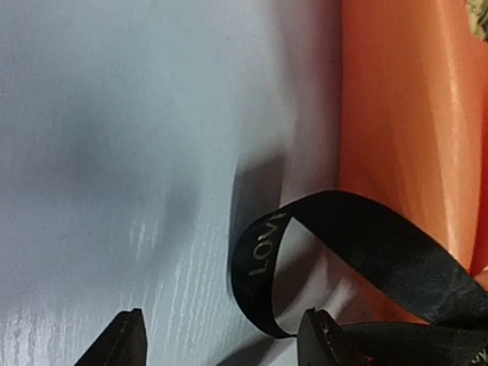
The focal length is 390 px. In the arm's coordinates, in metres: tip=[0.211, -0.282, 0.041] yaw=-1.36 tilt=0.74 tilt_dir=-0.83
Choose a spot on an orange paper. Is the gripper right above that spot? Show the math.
Orange paper: pixel (456, 137)
Going straight down, the gripper lands at: (154, 271)
Offset right in the image ≈ 0.065 m
Offset up in the image ≈ 0.049 m
Image right, in the arm's axes = (cos(yaw), sin(yaw)) = (cos(-1.36), sin(-1.36)) = (0.209, -0.978)
Image up, in the arm's axes = (-sin(yaw), cos(yaw)) = (0.978, 0.209)
Move = offset right × image right + offset up × image up = 0.065 × (0.209, -0.978) + 0.049 × (0.978, 0.209) = (0.062, -0.053) m
Target = tip + move = (0.211, -0.282) + (0.062, -0.053) = (0.273, -0.335) m
Length of the move = √(0.062² + (-0.053)²) = 0.082 m
Lined up (within 0.02 m)? 0.082 ≥ 0.02, so no
